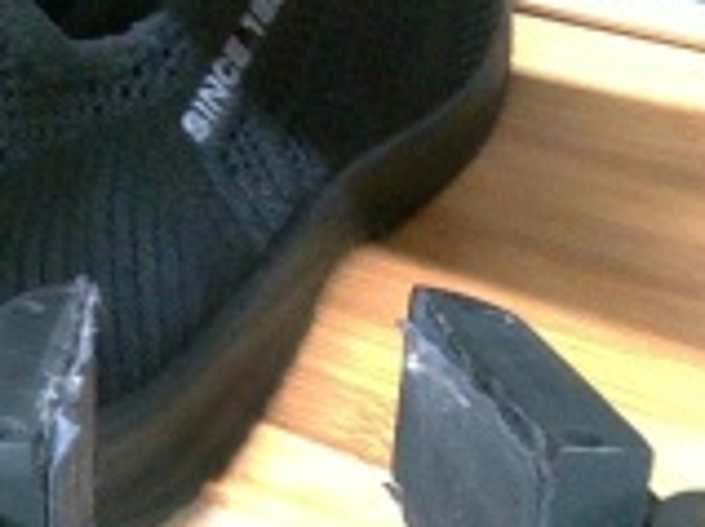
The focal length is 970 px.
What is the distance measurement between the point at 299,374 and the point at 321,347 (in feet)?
0.033

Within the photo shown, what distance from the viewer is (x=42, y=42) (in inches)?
6.01

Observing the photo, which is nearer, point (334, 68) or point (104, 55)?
point (104, 55)

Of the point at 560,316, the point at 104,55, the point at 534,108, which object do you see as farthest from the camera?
the point at 534,108

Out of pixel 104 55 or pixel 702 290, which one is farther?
pixel 702 290

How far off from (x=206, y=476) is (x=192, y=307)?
0.141 ft

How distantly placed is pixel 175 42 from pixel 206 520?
10.6 cm

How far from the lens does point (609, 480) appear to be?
0.253ft

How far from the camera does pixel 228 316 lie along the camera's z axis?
19.8 centimetres

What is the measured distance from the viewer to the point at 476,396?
0.292 feet

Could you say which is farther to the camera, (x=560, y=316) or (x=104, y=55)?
(x=560, y=316)

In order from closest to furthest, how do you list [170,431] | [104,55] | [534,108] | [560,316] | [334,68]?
[104,55] → [170,431] → [334,68] → [560,316] → [534,108]

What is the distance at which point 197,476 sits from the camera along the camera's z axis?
205 mm

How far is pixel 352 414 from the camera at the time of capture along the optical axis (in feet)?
0.768

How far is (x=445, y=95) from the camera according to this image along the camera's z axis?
10.68 inches

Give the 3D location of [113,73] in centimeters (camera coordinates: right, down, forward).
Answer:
(-4.3, -3.5, 17.2)

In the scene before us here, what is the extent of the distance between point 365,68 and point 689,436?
0.370 feet

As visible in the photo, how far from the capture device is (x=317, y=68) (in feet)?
0.725

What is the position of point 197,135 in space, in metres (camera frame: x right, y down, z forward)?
(-0.031, -0.026, 0.192)

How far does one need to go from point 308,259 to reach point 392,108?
50mm

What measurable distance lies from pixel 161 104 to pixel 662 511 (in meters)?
0.133

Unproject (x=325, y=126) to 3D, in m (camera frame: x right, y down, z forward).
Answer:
(-0.007, -0.031, 0.225)

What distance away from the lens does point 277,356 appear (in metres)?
0.228
